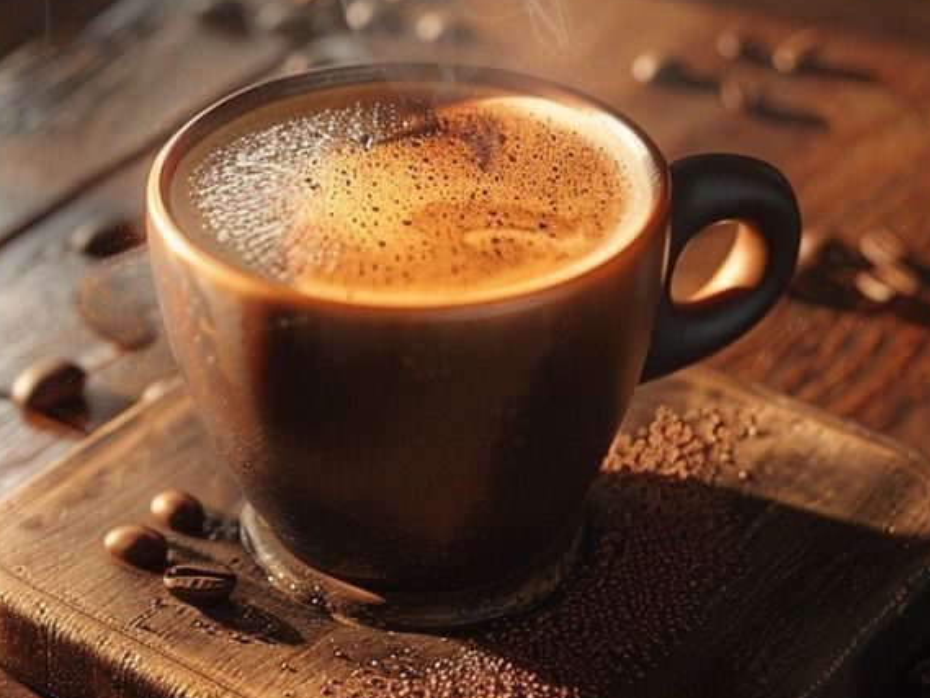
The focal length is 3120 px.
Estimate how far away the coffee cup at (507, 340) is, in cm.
46.7
